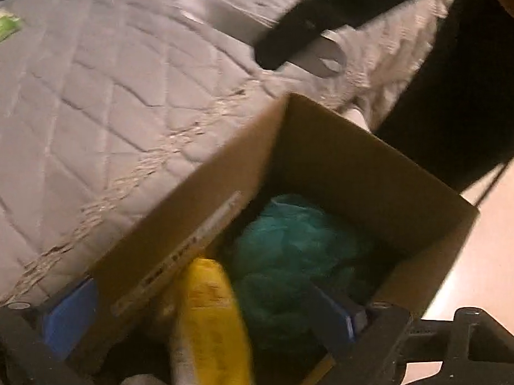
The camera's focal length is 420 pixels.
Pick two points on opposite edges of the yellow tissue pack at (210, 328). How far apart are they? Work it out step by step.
True span ≈ 5.5 cm
Edges: (169, 336), (244, 323)
Span in the image = sqrt((244 - 169)^2 + (336 - 323)^2) = 76 px
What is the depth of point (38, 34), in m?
0.39
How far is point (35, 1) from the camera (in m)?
0.43
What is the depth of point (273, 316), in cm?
27.7
